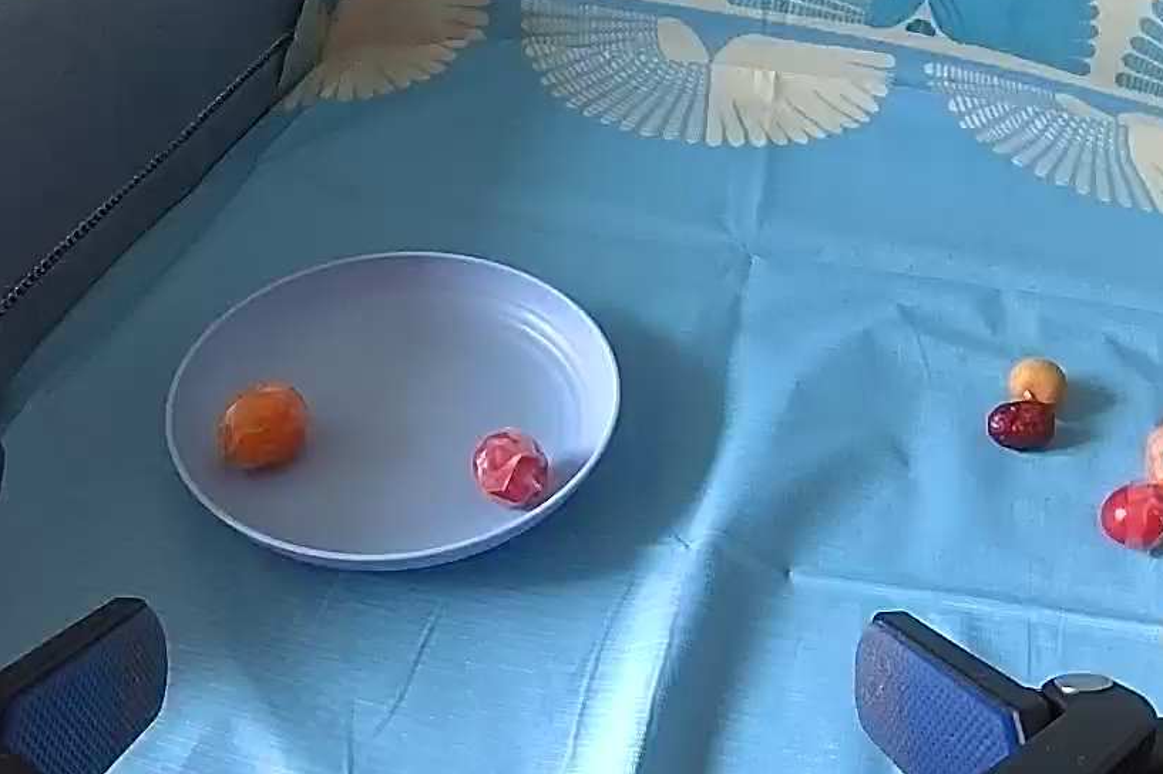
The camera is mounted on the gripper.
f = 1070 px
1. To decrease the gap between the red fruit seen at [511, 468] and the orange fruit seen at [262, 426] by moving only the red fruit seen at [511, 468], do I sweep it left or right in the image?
Left
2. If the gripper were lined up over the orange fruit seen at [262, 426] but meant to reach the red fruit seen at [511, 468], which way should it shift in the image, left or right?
Right
